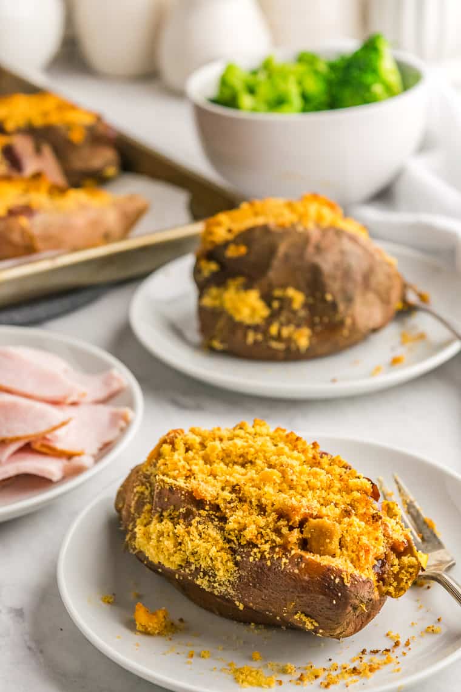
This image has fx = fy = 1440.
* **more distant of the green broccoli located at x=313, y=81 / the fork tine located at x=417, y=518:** the green broccoli
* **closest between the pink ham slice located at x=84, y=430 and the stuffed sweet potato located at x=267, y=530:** the stuffed sweet potato
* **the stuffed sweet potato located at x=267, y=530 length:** 4.7 in
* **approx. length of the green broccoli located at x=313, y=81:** 4.7 in
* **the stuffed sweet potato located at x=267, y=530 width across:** 3.0 in
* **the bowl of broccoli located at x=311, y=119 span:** 5.8 in
